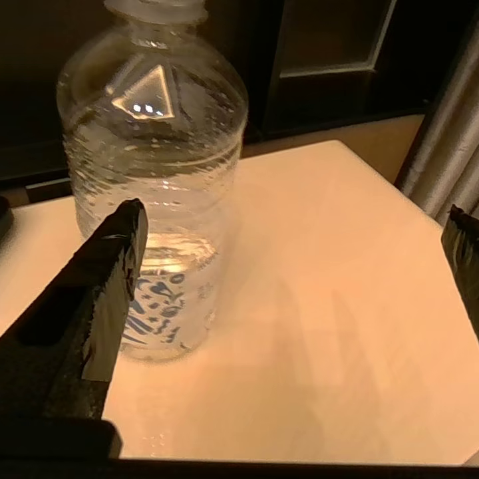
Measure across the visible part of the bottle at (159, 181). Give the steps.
Real span ≈ 6.1 cm
Edges: (70, 181), (233, 181)
Span in the image = 233 − 70 = 163 px
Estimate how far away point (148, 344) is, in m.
0.211
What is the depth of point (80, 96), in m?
0.136
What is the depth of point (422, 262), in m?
0.329
